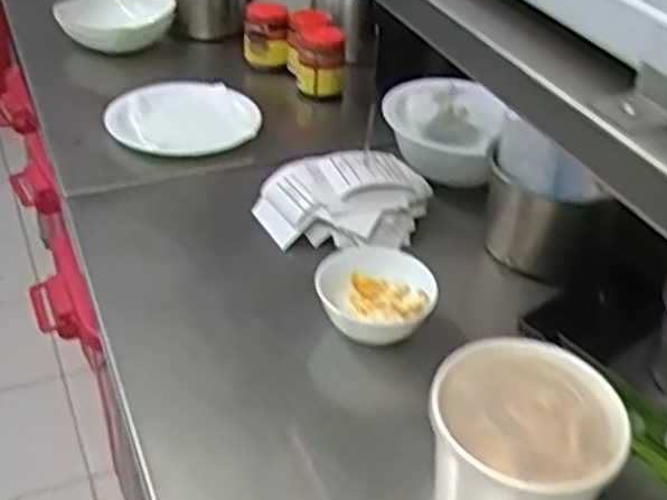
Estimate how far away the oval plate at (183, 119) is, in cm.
108.1
